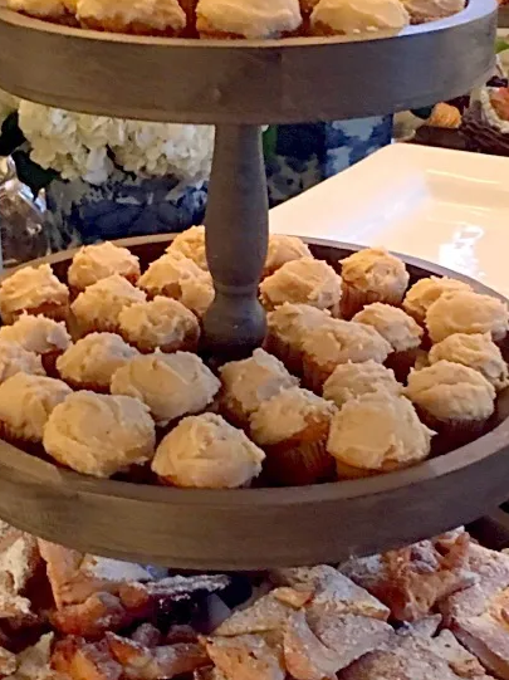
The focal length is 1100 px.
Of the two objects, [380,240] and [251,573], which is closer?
[251,573]

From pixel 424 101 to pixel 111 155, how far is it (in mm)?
696

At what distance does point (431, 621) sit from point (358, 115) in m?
0.37

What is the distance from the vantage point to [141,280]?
2.58 ft

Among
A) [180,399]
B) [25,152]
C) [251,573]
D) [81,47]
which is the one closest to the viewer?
[81,47]

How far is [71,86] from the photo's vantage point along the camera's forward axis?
0.51 m

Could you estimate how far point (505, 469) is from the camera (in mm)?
583

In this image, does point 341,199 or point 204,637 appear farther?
point 341,199

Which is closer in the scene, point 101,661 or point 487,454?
point 487,454

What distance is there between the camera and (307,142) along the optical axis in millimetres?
1470

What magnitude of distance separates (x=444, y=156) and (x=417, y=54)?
3.30ft

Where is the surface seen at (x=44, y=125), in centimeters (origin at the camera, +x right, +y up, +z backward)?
(-21, 22, -111)

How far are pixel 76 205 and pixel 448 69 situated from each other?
74 cm

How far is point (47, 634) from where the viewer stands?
2.42 ft

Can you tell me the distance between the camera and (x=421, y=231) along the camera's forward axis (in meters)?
1.38

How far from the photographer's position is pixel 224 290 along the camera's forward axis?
2.25 ft

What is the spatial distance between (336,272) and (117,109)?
0.36m

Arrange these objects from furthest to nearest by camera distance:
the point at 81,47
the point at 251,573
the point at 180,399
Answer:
the point at 251,573 → the point at 180,399 → the point at 81,47

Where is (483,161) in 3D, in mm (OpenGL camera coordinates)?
(311, 243, -1495)

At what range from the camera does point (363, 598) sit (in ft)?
2.33

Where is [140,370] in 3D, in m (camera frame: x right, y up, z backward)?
(-0.07, -0.02, -0.63)

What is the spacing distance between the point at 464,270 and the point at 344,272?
18.9 inches

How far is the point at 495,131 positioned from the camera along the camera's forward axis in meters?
1.66
